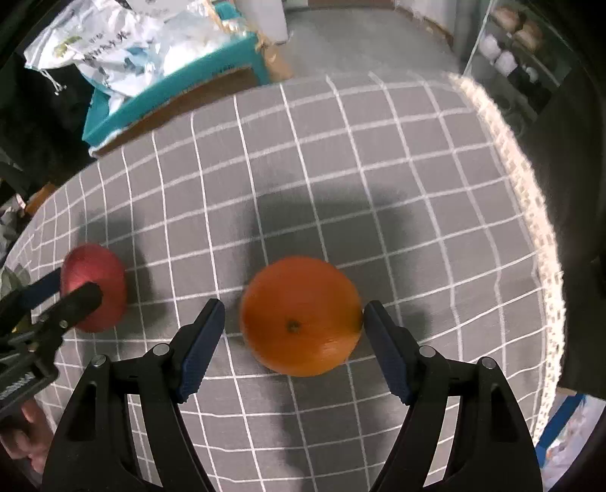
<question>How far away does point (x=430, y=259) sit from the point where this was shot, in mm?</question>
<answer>138</answer>
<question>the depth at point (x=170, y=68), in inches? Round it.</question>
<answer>11</answer>
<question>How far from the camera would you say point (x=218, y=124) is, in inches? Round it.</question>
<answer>7</answer>
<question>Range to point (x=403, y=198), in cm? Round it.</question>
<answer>15</answer>
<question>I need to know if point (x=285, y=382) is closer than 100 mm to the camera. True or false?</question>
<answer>False</answer>
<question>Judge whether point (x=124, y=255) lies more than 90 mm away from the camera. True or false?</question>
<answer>True</answer>
